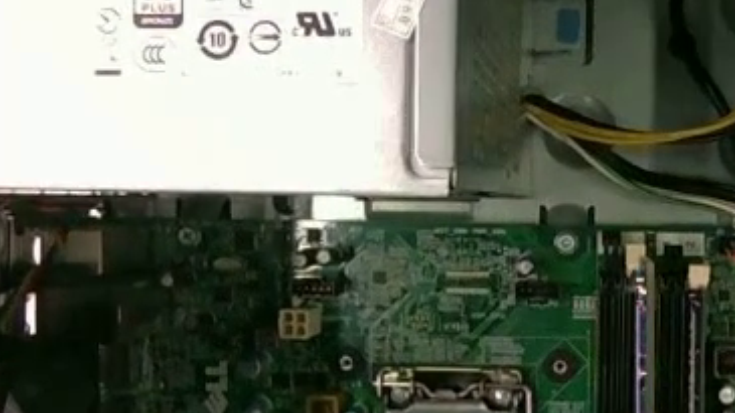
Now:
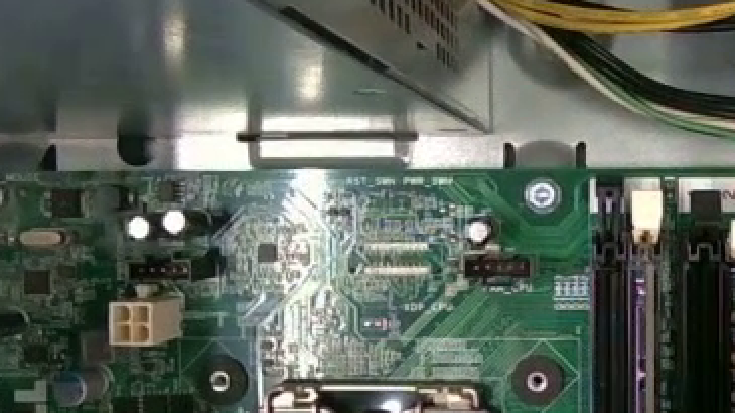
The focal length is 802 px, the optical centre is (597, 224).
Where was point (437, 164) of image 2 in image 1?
[494, 218]
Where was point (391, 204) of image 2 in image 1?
[464, 246]
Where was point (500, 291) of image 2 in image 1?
[537, 306]
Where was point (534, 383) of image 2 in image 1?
[558, 368]
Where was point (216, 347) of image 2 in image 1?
[343, 340]
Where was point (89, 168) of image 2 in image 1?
[257, 217]
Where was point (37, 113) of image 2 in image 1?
hidden
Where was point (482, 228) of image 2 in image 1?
[527, 265]
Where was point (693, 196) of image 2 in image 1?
[666, 246]
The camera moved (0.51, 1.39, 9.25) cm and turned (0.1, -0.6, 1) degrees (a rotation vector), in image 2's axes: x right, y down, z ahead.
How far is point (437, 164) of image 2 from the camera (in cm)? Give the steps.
Same point in image 1: (494, 218)
Lens distortion: small
With the camera's turn undone = (494, 218) rotated by (-0.1, 0.6, -1) degrees = (502, 221)
Parallax in x = 502 - 437 = 65 px
Pixels from centre = 502 - 597 = -95 px
Depth = (focal length * move right - pixels from centre * move ahead) / parallax = (802 * 0.51 - (-95) * 9.25) / 65 = (409.02 - (-878.75)) / 65 = 1287.77 / 65 = 19.8 cm
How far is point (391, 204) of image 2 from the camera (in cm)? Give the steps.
Same point in image 1: (464, 246)
Lens distortion: small
With the camera's turn undone = (464, 246) rotated by (-0.1, 0.6, -1) degrees = (473, 250)
Parallax in x = 473 - 391 = 82 px
Pixels from centre = 473 - 597 = -124 px
Depth = (focal length * move right - pixels from centre * move ahead) / parallax = (802 * 0.51 - (-124) * 9.25) / 82 = (409.02 - (-1147)) / 82 = 1556.02 / 82 = 19.0 cm
